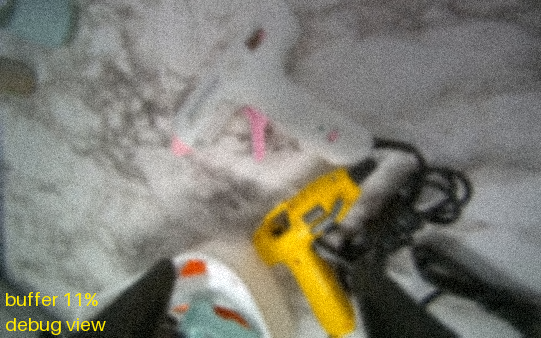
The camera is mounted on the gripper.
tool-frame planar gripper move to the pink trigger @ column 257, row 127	1 cm to the left and 4 cm up
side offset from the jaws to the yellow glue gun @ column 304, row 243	3 cm to the right
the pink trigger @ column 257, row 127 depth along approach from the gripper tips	11 cm
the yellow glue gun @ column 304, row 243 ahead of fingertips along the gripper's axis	6 cm
